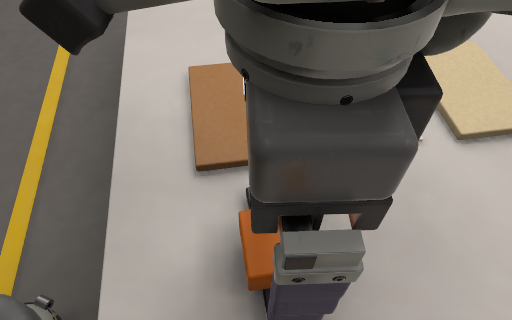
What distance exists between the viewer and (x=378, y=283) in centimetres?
27.3

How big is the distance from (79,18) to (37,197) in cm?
130.2

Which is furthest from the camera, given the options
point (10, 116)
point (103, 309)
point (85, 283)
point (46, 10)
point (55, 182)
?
point (10, 116)

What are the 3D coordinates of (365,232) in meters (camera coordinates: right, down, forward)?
(0.088, 0.058, 0.298)

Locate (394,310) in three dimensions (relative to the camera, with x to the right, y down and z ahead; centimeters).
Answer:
(9.7, 10.5, 26.1)

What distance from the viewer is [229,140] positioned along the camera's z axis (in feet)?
1.128

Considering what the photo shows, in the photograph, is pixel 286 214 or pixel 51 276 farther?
pixel 51 276

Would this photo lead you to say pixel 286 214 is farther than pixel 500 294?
No

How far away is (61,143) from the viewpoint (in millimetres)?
1373

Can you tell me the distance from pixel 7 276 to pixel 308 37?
1.258 metres

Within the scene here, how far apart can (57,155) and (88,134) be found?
5.16 inches

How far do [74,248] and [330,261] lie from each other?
45.89 inches

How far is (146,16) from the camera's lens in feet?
1.602

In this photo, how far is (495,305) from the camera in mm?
264

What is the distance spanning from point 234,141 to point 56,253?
1.001 meters

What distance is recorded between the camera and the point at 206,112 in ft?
1.201

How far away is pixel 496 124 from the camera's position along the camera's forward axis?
1.179 ft

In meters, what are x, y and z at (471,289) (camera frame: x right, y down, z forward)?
(0.157, 0.094, 0.271)

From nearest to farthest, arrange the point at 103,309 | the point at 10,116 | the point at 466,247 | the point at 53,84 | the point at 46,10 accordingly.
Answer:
1. the point at 46,10
2. the point at 103,309
3. the point at 466,247
4. the point at 10,116
5. the point at 53,84

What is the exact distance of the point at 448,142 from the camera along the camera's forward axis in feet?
1.175

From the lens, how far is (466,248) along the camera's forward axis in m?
0.291

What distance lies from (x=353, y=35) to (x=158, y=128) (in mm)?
301

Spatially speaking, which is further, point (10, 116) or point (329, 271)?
point (10, 116)
